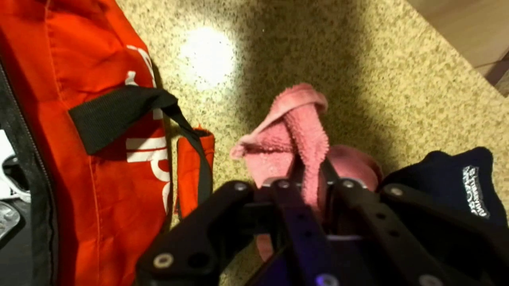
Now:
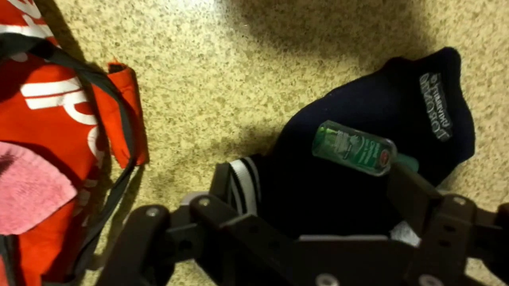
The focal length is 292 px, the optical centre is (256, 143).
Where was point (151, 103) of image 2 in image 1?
[222, 166]
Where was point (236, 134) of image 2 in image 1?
hidden
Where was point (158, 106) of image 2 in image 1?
[228, 170]
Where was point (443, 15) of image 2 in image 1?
[473, 120]
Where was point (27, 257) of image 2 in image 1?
out of view
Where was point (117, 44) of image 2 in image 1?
[202, 113]
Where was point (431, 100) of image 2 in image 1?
[469, 190]
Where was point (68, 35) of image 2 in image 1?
hidden
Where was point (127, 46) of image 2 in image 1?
[211, 115]
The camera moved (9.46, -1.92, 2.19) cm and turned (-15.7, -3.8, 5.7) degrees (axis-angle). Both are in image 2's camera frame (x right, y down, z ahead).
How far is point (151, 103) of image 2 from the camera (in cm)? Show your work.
Same point in image 1: (222, 166)
Lens distortion: small
Without the rotation = (222, 166) rotated by (15.7, 3.8, -5.7) degrees = (240, 88)
Disparity in x = 240 - 151 = 89 px
Pixels from centre = 240 - 256 = -16 px
Depth = (focal length * move right - pixels from centre * move ahead) / disparity = (292 * 9.46 - (-16) * 2.19) / 89 = (2762.32 - (-35.04)) / 89 = 2797.36 / 89 = 31.4 cm
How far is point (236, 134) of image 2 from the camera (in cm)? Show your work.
Same point in image 1: hidden, so can't triangulate
Estimated depth ~ 33.4 cm
